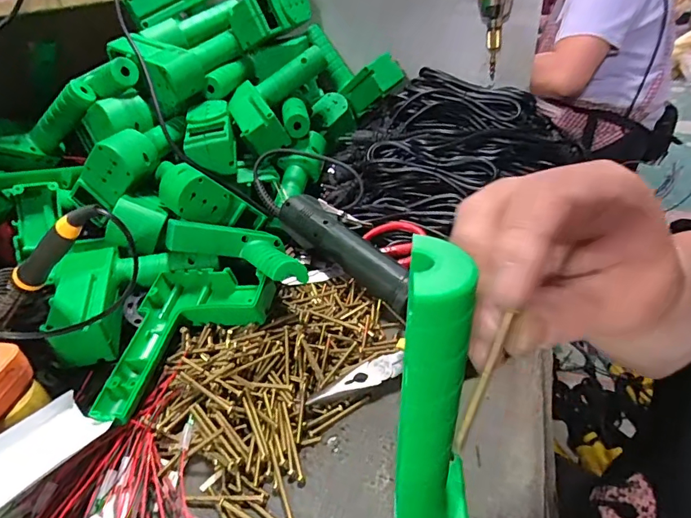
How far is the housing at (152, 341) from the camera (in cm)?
36.7
